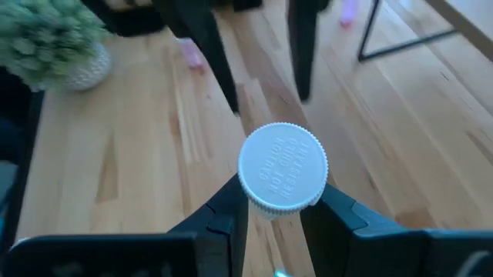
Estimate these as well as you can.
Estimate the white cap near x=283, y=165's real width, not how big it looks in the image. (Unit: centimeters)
Around 2.5 centimeters across.
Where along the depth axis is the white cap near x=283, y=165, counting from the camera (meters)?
I'd estimate 0.071 meters.
